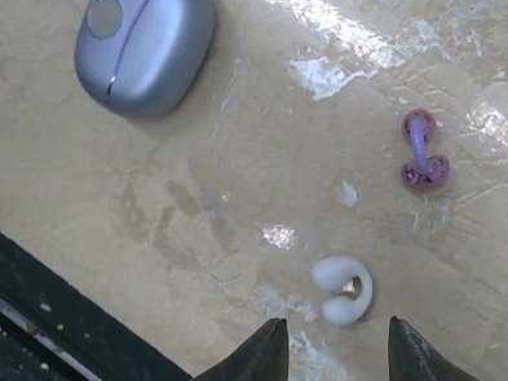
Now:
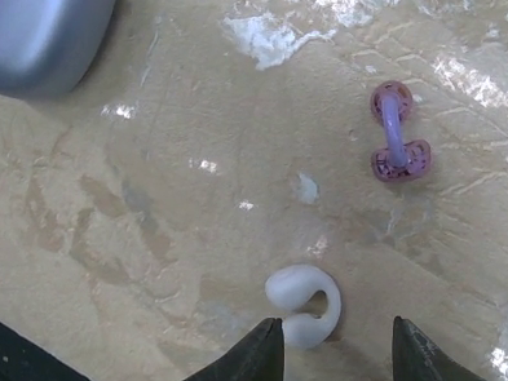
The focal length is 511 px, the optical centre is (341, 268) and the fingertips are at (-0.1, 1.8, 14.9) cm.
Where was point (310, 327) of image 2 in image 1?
[347, 308]
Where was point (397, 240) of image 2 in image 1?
[420, 238]
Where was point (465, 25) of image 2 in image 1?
[479, 68]
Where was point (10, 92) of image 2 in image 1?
[123, 113]
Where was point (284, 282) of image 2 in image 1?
[326, 270]
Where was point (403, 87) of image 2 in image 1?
[428, 114]
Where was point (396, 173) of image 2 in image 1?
[420, 180]
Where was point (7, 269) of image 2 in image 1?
[101, 255]
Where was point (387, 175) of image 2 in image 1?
[413, 182]
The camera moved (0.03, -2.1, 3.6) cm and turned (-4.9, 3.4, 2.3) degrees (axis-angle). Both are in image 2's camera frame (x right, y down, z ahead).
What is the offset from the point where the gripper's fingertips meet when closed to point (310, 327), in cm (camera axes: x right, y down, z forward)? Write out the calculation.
Match in image 1: (347, 308)
Lens distortion: small
Corrected for the turn = (347, 308) rotated by (4.9, -3.4, -2.3) degrees = (317, 265)
Disparity in y = 265 − 327 = -62 px
Pixels from centre = 265 − 268 = -3 px
Depth = (focal length × move down − pixels from centre × move ahead) / disparity = (511 × (-2.1) − (-3) × 3.6) / (-62) = (-1073.1 − (-10.8)) / (-62) = -1062.3 / (-62) = 17.1 cm
Right of the camera = (x − centre x) × depth / focal length = (310 − 341) × 17.1 / 511 = -1.0 cm
Down from the camera = (y − centre y) × depth / focal length = (327 − 268) × 17.1 / 511 = 2.0 cm
From the fingertips = (right, down, depth) − fingertips = (-1.0, 2.0, 17.1) − (-0.1, 1.8, 14.9) = (-0.9, 0.2, 2.2) cm
If I closed now, would that point be between the fingertips? maybe
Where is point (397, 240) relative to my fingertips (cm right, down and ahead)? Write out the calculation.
Match in image 1: (420, 238)
Lens distortion: small
Corrected for the turn = (420, 238) rotated by (4.9, -3.4, -2.3) degrees = (388, 192)
Disparity in y = 192 − 240 = -48 px
Pixels from centre = 192 − 268 = -76 px
Depth = (focal length × move down − pixels from centre × move ahead) / disparity = (511 × (-2.1) − (-76) × 3.6) / (-48) = (-1073.1 − (-273.6)) / (-48) = -799.5 / (-48) = 16.7 cm
Right of the camera = (x − centre x) × depth / focal length = (397 − 341) × 16.7 / 511 = 1.8 cm
Down from the camera = (y − centre y) × depth / focal length = (240 − 268) × 16.7 / 511 = -0.9 cm
From the fingertips = (right, down, depth) − fingertips = (1.8, -0.9, 16.7) − (-0.1, 1.8, 14.9) = (1.9, -2.7, 1.8) cm
If I closed now, would that point be between the fingertips? no
